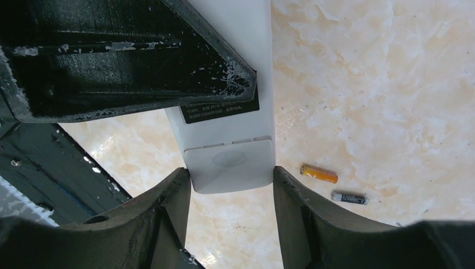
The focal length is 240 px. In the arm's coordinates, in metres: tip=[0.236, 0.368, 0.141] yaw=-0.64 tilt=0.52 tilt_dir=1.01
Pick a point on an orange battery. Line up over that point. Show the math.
Orange battery: at (311, 171)
Going straight down, the gripper lands at: (231, 169)
Offset right in the picture ≈ 0.085 m
Offset up in the picture ≈ -0.062 m
Picture right, in the arm's axes = (cos(yaw), sin(yaw)) = (cos(-0.64), sin(-0.64)) = (0.802, -0.597)
Picture up, in the arm's axes = (-sin(yaw), cos(yaw)) = (0.597, 0.802)
Move = offset right × picture right + offset up × picture up = 0.085 × (0.802, -0.597) + (-0.062) × (0.597, 0.802) = (0.031, -0.100) m
Target = tip + move = (0.236, 0.368) + (0.031, -0.100) = (0.267, 0.268) m
Length of the move = √(0.031² + (-0.100)²) = 0.105 m
Lined up before the move (within 0.02 m)? 0.105 ≥ 0.02, so no
